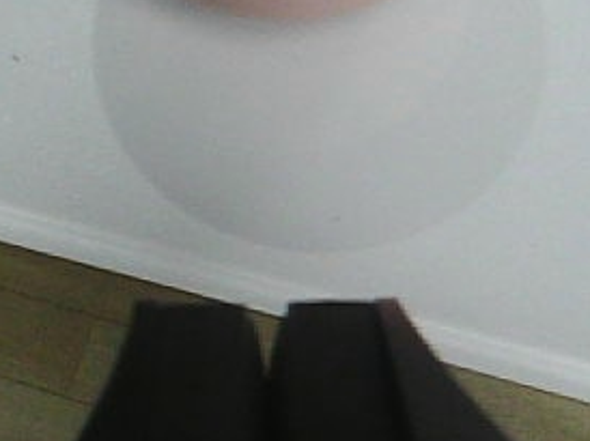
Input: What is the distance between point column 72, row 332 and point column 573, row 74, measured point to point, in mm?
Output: 835 mm.
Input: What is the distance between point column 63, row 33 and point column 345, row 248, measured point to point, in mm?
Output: 108 mm.
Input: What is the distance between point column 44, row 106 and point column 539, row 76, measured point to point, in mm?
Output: 146 mm.
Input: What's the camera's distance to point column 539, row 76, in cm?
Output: 31.2 cm.
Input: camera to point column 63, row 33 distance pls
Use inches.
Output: 12.4 in.
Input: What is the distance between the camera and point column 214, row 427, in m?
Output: 0.098 m.
